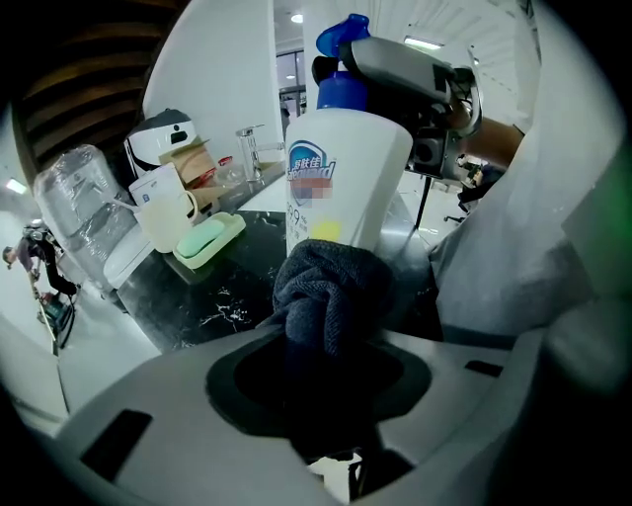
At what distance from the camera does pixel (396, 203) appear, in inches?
12.2 inches

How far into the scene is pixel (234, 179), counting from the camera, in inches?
40.4 inches

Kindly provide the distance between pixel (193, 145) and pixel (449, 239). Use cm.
135.8 centimetres

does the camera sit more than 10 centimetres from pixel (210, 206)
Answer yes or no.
yes

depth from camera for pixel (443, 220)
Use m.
1.656 metres

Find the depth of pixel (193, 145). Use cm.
71.7 centimetres

